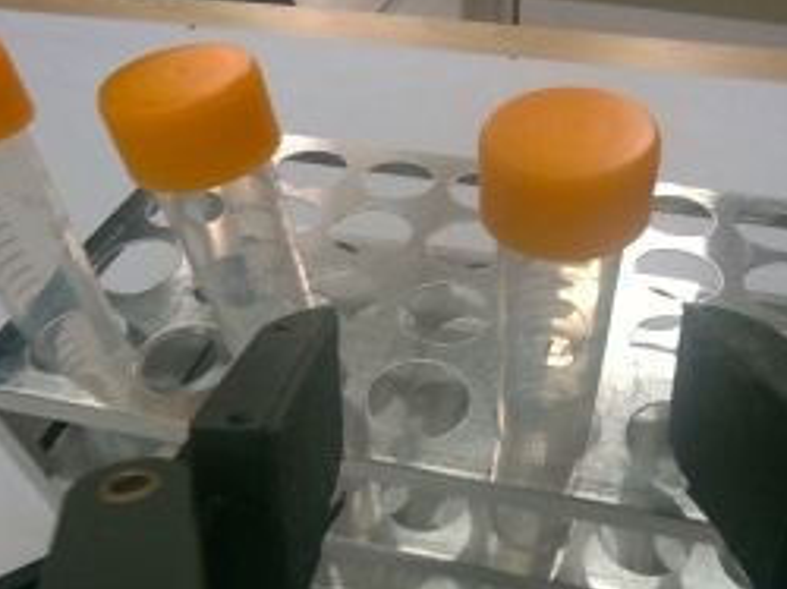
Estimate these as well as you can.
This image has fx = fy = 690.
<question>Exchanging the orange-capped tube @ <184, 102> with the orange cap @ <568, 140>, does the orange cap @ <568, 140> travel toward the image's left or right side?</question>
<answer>Left.</answer>
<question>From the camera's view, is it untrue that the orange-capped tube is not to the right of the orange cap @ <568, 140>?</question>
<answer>No.</answer>
